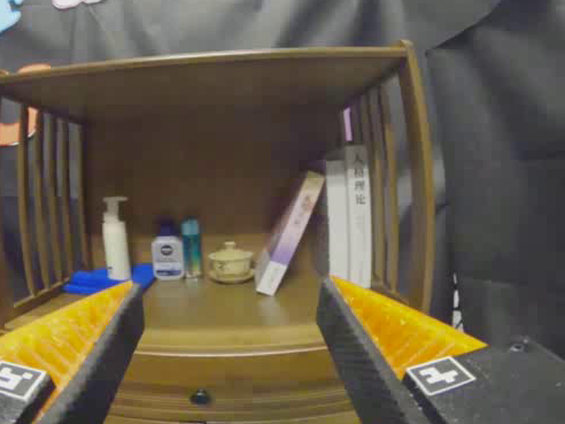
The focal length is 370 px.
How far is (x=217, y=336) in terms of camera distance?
0.458m

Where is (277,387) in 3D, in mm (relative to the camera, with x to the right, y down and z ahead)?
(4, 257, 415)

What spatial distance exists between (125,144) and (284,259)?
1.346 feet

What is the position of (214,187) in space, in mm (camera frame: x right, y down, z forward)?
(-135, -54, 725)

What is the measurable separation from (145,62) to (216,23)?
849 millimetres

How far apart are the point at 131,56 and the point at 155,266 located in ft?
2.612

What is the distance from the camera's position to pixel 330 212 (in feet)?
1.940

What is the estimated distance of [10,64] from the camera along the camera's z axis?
36.87 inches

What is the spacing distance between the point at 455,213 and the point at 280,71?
844mm

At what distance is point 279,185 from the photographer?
0.739 meters

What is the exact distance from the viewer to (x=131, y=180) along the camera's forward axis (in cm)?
70.3

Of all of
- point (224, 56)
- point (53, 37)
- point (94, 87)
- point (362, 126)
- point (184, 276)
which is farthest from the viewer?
point (53, 37)

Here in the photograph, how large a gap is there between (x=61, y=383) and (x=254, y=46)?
46.28 inches

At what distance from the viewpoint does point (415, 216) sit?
0.426m

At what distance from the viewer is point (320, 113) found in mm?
725

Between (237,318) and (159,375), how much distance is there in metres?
0.157

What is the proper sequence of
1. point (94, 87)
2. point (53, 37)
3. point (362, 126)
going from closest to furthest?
point (94, 87) < point (362, 126) < point (53, 37)

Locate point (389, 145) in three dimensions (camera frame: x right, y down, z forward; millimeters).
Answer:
(152, -100, 495)

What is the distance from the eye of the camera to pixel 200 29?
1036 mm

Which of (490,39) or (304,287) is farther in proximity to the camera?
(490,39)

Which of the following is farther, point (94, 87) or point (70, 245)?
point (70, 245)

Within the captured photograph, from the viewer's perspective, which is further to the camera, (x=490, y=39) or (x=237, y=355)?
(x=490, y=39)

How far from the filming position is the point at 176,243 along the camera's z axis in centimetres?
69.2
